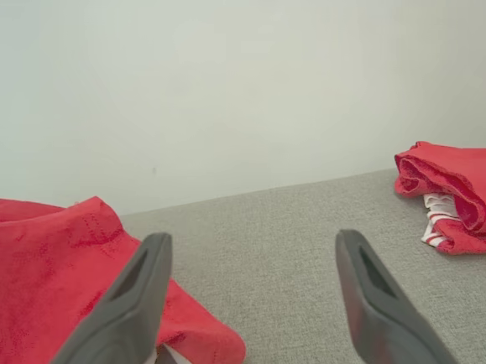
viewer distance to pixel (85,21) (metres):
0.555
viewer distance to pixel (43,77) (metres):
0.578
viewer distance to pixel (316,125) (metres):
0.591
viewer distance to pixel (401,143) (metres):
0.597
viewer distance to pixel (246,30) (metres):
0.554
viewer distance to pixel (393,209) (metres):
0.353
